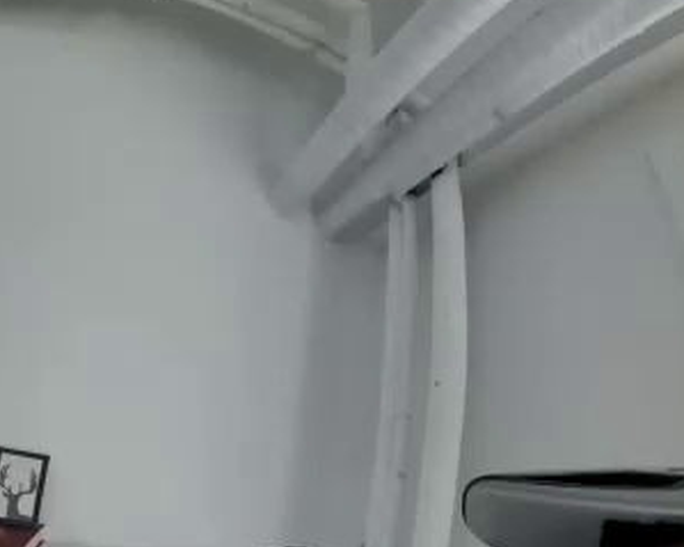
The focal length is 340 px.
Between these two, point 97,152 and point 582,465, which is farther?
point 97,152

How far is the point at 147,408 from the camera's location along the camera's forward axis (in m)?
0.824

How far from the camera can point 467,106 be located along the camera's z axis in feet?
2.928

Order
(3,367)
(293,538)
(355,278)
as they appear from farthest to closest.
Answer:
(355,278) → (293,538) → (3,367)

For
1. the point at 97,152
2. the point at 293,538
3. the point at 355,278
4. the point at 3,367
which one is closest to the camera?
the point at 3,367

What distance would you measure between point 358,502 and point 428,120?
4.120 ft

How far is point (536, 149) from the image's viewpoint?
1.109m

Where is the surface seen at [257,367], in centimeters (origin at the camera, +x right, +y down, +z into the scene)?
(-27.1, 29.8, 106.3)

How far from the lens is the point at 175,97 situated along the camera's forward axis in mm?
1298

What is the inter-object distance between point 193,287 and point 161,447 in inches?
20.18

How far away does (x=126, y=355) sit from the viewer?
2.788 feet

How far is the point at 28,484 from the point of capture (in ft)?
1.765

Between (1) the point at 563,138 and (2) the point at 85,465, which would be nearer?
(2) the point at 85,465

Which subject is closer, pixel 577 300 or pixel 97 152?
pixel 577 300

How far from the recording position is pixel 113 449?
72.4 cm

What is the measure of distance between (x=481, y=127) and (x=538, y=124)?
38.5 centimetres

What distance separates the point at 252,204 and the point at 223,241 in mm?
206

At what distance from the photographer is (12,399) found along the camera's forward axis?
24.55 inches

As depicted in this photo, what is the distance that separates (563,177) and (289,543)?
142.6cm

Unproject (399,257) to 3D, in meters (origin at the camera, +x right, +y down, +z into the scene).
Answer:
(0.179, -0.052, 1.121)

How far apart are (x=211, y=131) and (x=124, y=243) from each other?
60.2 cm

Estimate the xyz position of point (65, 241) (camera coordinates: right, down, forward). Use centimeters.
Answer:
(-81.9, -14.7, 87.0)

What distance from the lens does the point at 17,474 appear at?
535 millimetres
